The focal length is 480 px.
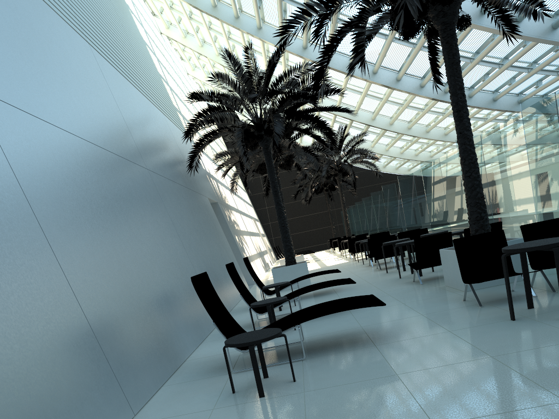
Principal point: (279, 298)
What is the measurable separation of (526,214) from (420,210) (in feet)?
23.2

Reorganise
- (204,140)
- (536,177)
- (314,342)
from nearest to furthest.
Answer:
(314,342)
(536,177)
(204,140)

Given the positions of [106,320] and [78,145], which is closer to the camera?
[106,320]

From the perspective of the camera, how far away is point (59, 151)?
17.8 feet

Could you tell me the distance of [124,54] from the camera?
39.5 ft

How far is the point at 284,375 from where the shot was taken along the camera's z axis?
4831 mm

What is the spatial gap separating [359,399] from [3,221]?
10.3 ft

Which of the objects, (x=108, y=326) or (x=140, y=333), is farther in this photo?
(x=140, y=333)

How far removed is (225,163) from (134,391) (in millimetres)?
14568

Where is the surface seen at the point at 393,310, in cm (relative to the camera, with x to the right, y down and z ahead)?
(169, 19, 705)

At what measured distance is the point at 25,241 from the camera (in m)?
3.97

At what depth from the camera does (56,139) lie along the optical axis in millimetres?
5501

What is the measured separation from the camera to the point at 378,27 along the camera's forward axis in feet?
28.4

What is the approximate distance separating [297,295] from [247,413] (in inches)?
158

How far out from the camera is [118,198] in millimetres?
6746

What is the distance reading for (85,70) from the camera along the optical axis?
7957 mm

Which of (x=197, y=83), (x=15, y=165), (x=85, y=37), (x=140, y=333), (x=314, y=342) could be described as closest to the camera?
(x=15, y=165)

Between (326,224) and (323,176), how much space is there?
38.6ft

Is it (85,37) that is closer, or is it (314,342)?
(314,342)

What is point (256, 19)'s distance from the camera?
17.7m

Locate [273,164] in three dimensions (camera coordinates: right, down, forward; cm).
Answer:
(-18, -375, 1337)

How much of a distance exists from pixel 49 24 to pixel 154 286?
4.31 m

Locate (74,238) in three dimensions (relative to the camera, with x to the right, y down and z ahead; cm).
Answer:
(-209, -61, 486)
